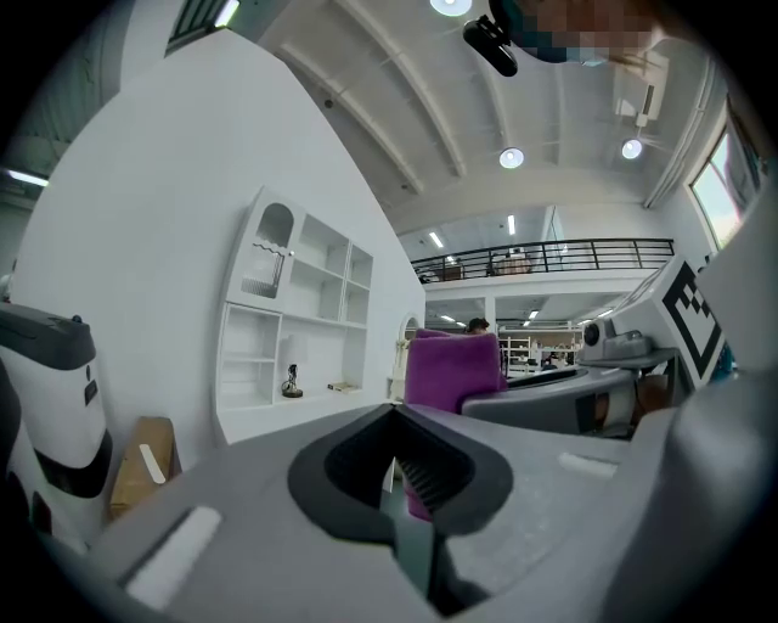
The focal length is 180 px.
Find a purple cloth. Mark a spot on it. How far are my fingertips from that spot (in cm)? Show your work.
Where the fingertips would meet: at (404, 398), depth ≈ 11.0 cm
Purple cloth: at (452, 369), depth ≈ 12.1 cm
Ahead = object depth - fingertip depth = 12.1 - 11.0 = 1.1 cm
Right of the fingertips ≈ 3.4 cm
Down from the fingertips ≈ -1.5 cm
Total distance = √(ahead² + right² + down²) = √(1.1² + 3.4² + (-1.5)²) = 3.9 cm
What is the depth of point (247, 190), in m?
0.857
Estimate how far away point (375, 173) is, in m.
4.404
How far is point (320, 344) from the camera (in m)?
1.369
